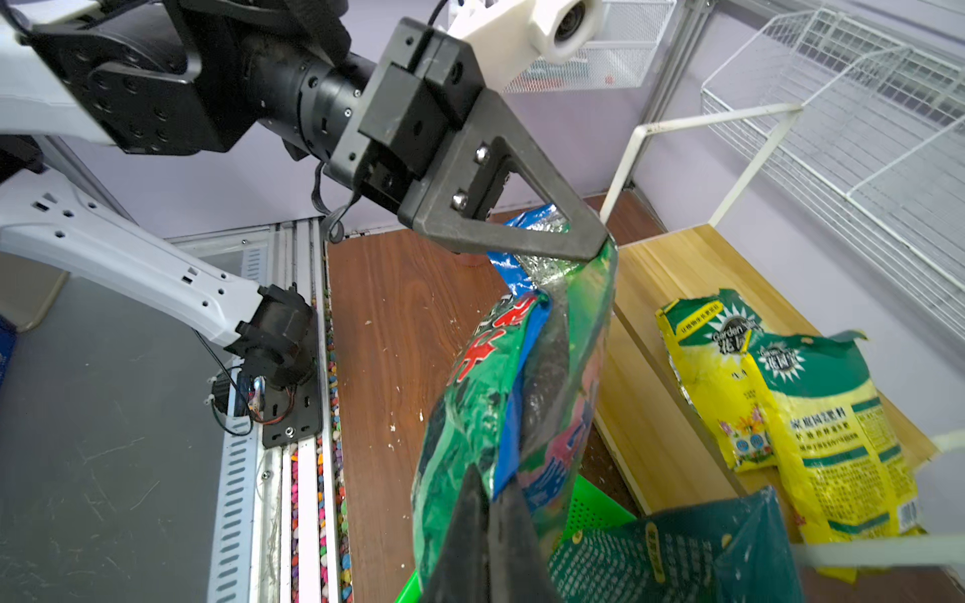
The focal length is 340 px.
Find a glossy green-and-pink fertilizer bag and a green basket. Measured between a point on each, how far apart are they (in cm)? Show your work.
Glossy green-and-pink fertilizer bag: pixel (510, 419), depth ~ 9.3 cm
Green basket: pixel (594, 509), depth ~ 35.9 cm
Offset in the image plane ~ 21.2 cm
Depth offset = 35.9 - 9.3 = 26.6 cm
Total distance = sqrt(offset in the image plane**2 + depth offset**2) = sqrt(21.2**2 + 26.6**2) = 34.0 cm
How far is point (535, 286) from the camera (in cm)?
14.6
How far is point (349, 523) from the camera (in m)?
0.407
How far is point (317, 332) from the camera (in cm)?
54.1
